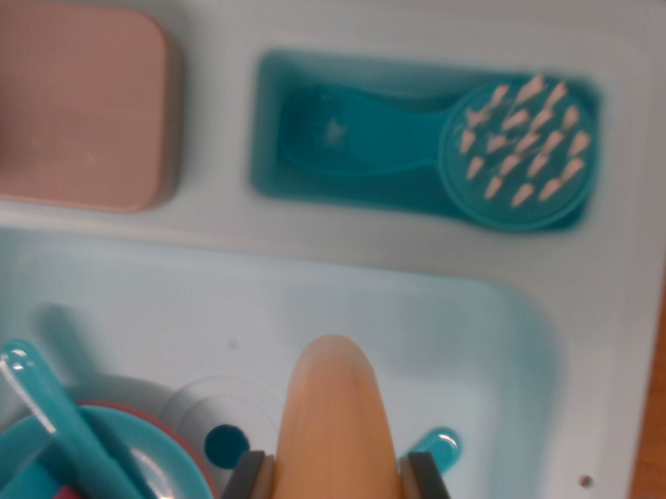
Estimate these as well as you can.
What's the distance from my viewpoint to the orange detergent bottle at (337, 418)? Depth: 144 millimeters.
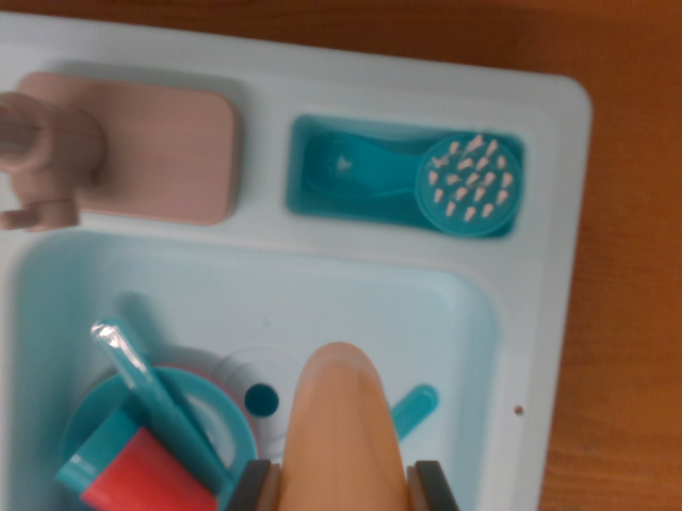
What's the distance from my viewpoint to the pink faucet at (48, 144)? Depth: 203 millimeters.
